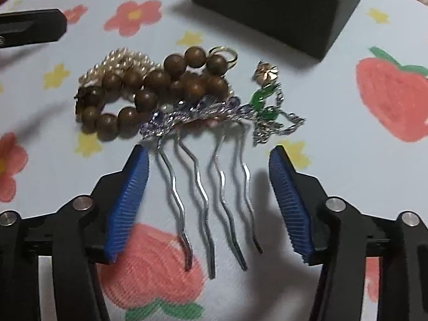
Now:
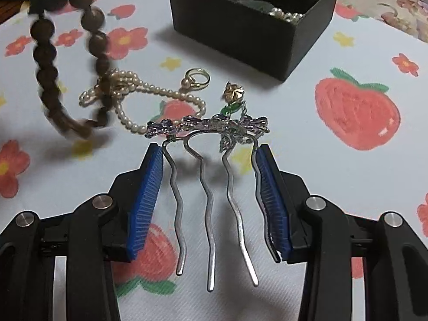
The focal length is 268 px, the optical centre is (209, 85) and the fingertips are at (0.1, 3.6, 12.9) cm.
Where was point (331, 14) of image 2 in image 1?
out of view
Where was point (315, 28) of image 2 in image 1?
[351, 2]
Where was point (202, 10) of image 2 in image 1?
out of view
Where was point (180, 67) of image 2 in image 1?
[201, 43]
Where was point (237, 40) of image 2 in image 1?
[268, 12]
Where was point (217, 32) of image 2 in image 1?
[244, 3]
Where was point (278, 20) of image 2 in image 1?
out of view
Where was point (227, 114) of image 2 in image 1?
[260, 100]
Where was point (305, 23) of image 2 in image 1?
out of view
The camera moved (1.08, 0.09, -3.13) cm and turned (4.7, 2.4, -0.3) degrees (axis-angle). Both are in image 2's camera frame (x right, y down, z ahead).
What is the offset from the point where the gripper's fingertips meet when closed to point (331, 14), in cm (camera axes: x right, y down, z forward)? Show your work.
Match in image 1: out of view, so can't triangulate
Estimated depth ≈ 26.6 cm
Right of the camera ≈ 13.5 cm
Down from the camera ≈ -7.8 cm
From the fingertips = (right, down, depth) − fingertips = (13.5, -7.8, 26.6) − (0.1, 3.6, 12.9) = (13.4, -11.4, 13.7) cm
Between the fingers? no
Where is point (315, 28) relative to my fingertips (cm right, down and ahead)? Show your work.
Match in image 1: (351, 2)
Lens distortion: too large to triangulate
Estimated depth ≈ 22.6 cm
Right of the camera ≈ 9.7 cm
Down from the camera ≈ -5.2 cm
From the fingertips = (right, down, depth) − fingertips = (9.7, -5.2, 22.6) − (0.1, 3.6, 12.9) = (9.6, -8.8, 9.7) cm
Between the fingers? no
